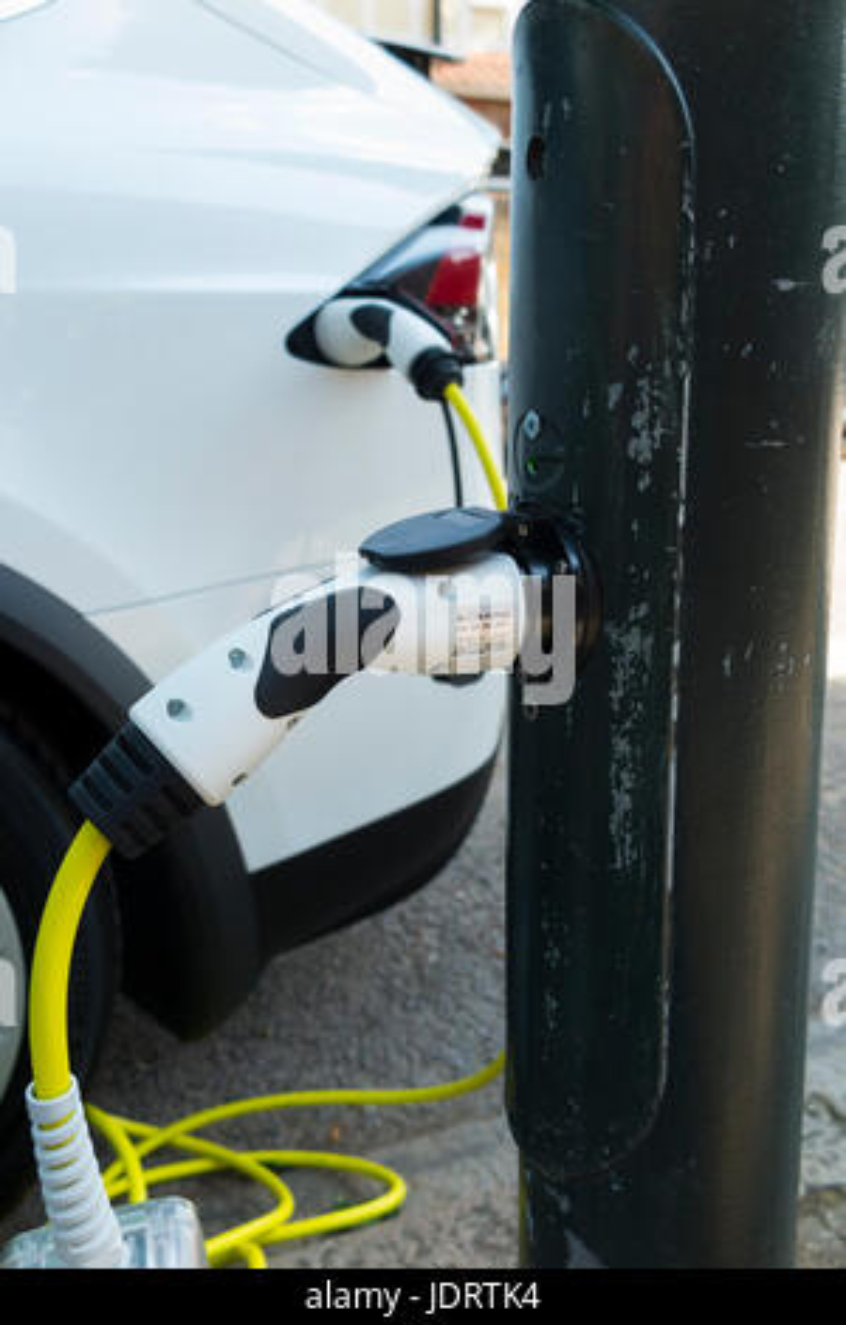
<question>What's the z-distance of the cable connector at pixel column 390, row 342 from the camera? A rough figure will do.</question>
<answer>~1.9 m</answer>
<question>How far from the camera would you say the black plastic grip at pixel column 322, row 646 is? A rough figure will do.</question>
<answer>~1.1 m</answer>
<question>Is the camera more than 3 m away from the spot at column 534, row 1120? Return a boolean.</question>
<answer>false</answer>
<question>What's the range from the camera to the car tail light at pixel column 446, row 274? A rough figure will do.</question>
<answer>~2.0 m</answer>
